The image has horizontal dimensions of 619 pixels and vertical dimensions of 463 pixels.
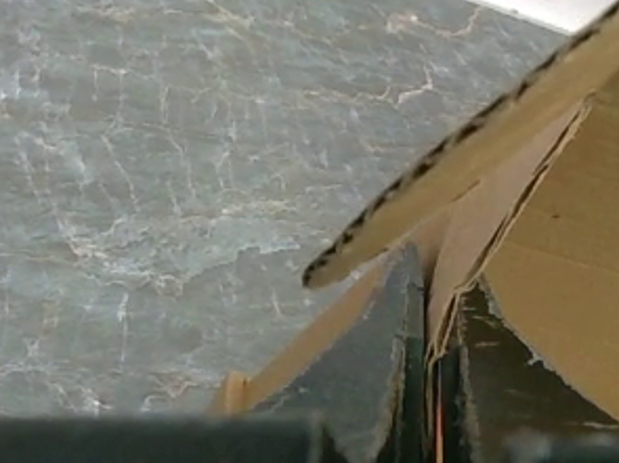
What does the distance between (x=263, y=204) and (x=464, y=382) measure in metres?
0.30

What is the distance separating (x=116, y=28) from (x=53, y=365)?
185 millimetres

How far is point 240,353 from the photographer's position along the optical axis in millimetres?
337

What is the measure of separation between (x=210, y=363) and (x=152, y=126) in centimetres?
12.1

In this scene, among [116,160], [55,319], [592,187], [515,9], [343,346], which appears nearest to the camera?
[343,346]

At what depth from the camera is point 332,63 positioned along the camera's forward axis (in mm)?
469

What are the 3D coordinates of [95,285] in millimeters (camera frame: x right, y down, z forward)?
(-80, 20, 331)

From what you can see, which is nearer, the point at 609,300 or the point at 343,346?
the point at 343,346

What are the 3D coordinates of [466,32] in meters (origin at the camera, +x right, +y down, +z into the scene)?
(0.107, -0.137, 0.549)

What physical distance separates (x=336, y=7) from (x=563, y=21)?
23.4 centimetres

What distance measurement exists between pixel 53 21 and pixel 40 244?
128 mm

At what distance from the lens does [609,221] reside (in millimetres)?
136

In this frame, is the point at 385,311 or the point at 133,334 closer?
the point at 385,311

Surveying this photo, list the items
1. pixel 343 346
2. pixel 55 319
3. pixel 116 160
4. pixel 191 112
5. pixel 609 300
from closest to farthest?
pixel 343 346, pixel 609 300, pixel 55 319, pixel 116 160, pixel 191 112

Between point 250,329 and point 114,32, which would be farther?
point 114,32

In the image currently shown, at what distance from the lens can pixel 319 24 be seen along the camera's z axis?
0.49 meters

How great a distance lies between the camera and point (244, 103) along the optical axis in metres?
0.42

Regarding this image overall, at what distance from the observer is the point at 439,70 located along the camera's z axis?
509mm

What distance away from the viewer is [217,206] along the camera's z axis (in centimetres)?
37.6

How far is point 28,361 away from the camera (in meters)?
0.30

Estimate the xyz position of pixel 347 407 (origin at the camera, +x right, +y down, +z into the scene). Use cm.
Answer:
(0.4, 1.8, 8.5)

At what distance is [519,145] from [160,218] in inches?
10.32

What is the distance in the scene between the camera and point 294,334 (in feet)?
1.16
